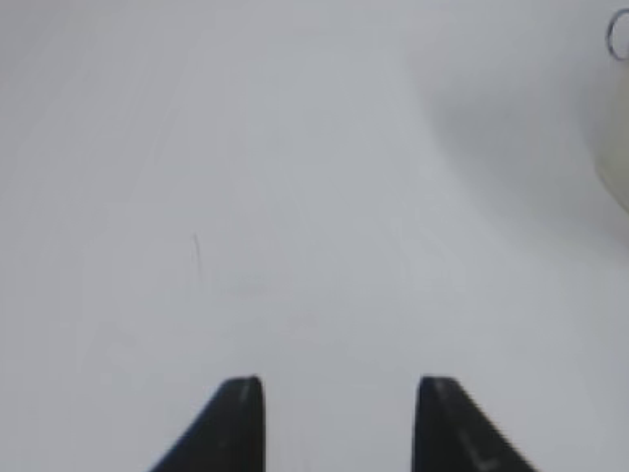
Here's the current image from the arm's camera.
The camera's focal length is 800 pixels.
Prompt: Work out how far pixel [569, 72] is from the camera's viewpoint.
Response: 57.4 centimetres

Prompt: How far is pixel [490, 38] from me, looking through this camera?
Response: 61.1 centimetres

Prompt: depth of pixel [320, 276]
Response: 44.1 centimetres

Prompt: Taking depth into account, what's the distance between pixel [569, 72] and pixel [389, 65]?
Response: 12.9 centimetres

